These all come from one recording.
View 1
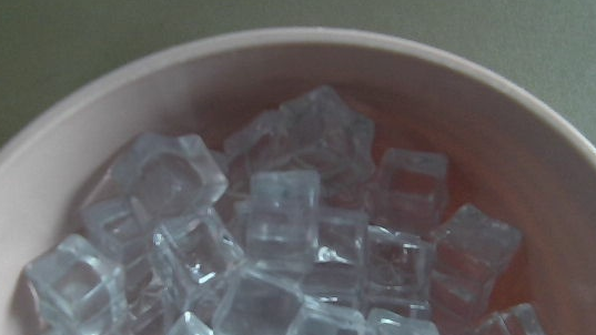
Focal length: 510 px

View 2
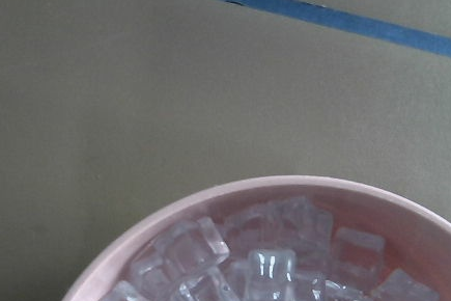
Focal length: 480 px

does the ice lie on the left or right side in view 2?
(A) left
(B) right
(B) right
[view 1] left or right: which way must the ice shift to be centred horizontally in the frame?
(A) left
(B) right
(B) right
